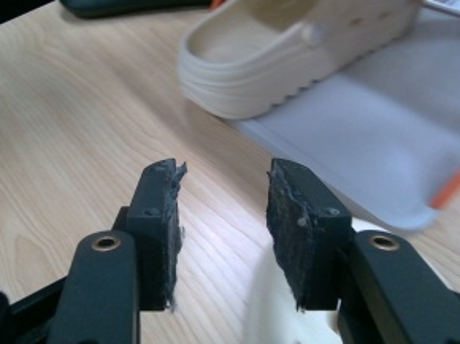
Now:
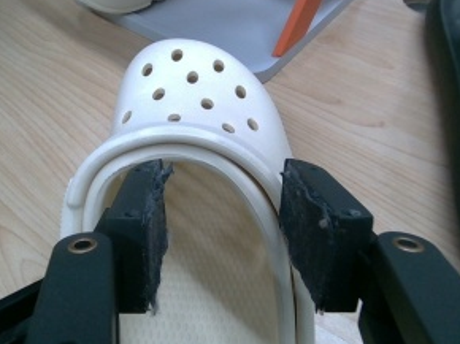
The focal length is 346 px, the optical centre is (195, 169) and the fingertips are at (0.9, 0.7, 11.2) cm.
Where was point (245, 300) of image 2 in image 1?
out of view
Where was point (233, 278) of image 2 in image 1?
out of view
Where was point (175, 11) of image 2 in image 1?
[296, 119]
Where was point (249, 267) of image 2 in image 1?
out of view
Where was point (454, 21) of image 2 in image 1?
out of view
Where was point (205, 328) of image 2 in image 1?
out of view
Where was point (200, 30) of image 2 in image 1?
[325, 150]
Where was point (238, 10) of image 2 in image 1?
[374, 130]
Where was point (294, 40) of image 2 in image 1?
[457, 186]
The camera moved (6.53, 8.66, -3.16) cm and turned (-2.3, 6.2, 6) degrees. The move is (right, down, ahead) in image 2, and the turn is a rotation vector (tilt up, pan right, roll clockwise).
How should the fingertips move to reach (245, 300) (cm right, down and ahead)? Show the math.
Same point in image 1: out of view, so can't triangulate
Estimated depth ≈ 16.1 cm
Right of the camera = (x - centre x) · depth / focal length = (245 - 195) · 16.1 / 346 = 2.3 cm
Down from the camera = (y - centre y) · depth / focal length = (300 - 169) · 16.1 / 346 = 6.1 cm
From the fingertips = (right, down, depth) - fingertips = (2.3, 6.1, 16.1) - (0.9, 0.7, 11.2) = (1.4, 5.4, 4.9) cm
Between the fingers? no
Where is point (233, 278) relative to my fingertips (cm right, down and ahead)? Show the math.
Same point in image 1: out of view, so can't triangulate
Estimated depth ≈ 16.7 cm
Right of the camera = (x - centre x) · depth / focal length = (233 - 195) · 16.7 / 346 = 1.8 cm
Down from the camera = (y - centre y) · depth / focal length = (278 - 169) · 16.7 / 346 = 5.3 cm
From the fingertips = (right, down, depth) - fingertips = (1.8, 5.3, 16.7) - (0.9, 0.7, 11.2) = (0.9, 4.6, 5.5) cm
Between the fingers? no
